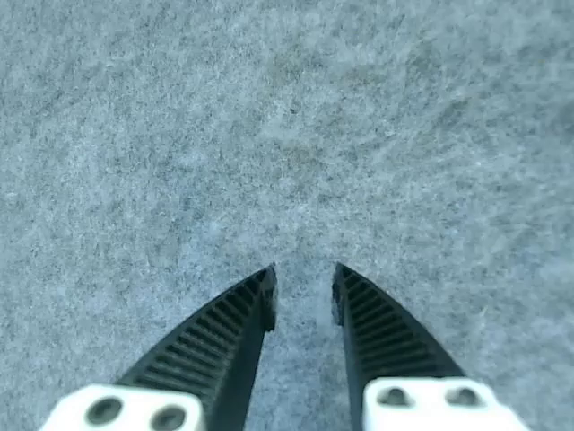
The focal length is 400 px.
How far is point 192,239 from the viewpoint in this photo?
14.3 centimetres

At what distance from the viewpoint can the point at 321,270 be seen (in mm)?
126

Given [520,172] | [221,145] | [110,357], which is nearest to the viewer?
[520,172]

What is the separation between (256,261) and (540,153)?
8.6 cm

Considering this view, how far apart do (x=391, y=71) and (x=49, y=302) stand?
0.160 m

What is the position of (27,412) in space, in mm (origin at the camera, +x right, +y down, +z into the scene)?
(-116, 88, 180)

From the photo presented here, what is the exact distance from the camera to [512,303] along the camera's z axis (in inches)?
4.21

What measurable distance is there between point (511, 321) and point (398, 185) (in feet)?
0.152

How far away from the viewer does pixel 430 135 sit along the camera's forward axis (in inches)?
4.42

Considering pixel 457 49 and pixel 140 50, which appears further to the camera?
pixel 140 50

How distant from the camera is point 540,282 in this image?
0.104 m

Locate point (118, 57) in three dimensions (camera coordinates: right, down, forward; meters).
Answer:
(-0.062, -0.058, 0.151)

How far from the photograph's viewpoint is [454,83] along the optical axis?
110 mm

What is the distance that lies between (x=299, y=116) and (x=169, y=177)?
5.2 cm

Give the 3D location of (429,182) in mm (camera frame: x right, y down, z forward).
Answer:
(40, -9, 113)

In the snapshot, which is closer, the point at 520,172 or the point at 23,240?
the point at 520,172

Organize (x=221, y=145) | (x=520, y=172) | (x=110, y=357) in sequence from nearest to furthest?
(x=520, y=172) → (x=221, y=145) → (x=110, y=357)

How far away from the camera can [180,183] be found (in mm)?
144

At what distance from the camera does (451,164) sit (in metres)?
0.111

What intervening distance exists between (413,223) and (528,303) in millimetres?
35

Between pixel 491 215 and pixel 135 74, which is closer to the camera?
pixel 491 215

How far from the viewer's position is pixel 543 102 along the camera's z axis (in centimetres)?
10.2

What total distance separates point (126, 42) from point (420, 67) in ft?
0.344
